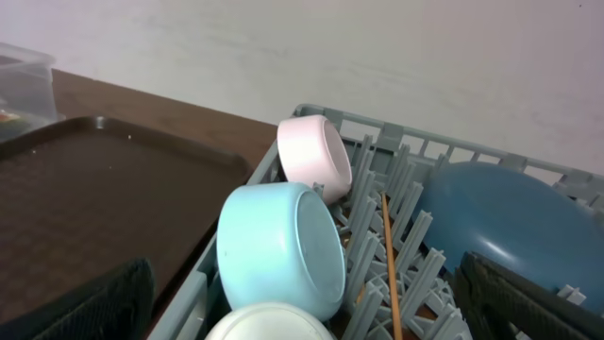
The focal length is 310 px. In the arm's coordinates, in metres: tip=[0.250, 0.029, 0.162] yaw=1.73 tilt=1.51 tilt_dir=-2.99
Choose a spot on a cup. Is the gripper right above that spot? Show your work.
Cup: at (269, 324)
Spot straight below the gripper: below the image
Offset right in the image ≈ -0.005 m
Offset up in the image ≈ 0.020 m
Image right, in the arm's axes = (cos(yaw), sin(yaw)) = (cos(1.73), sin(1.73)) = (-0.159, 0.987)
Image up, in the arm's axes = (-sin(yaw), cos(yaw)) = (-0.987, -0.159)
Move = offset right × image right + offset up × image up = -0.005 × (-0.159, 0.987) + 0.020 × (-0.987, -0.159) = (-0.019, -0.008) m
Goal = tip + move = (0.250, 0.029) + (-0.019, -0.008) = (0.231, 0.021) m
Distance to move = √((-0.019)² + (-0.008)²) = 0.021 m
Lined up (within 0.02 m)? 0.021 ≥ 0.02, so no
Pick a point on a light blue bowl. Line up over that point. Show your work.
Light blue bowl: at (278, 246)
Spot straight below the gripper: below the image
Offset right in the image ≈ -0.004 m
Offset up in the image ≈ 0.071 m
Image right, in the arm's axes = (cos(yaw), sin(yaw)) = (cos(1.73), sin(1.73)) = (-0.159, 0.987)
Image up, in the arm's axes = (-sin(yaw), cos(yaw)) = (-0.987, -0.159)
Move = offset right × image right + offset up × image up = -0.004 × (-0.159, 0.987) + 0.071 × (-0.987, -0.159) = (-0.069, -0.015) m
Goal = tip + move = (0.250, 0.029) + (-0.069, -0.015) = (0.181, 0.014) m
Distance to move = √((-0.069)² + (-0.015)²) = 0.071 m
Lined up before the move (within 0.02 m)? 0.071 ≥ 0.02, so no
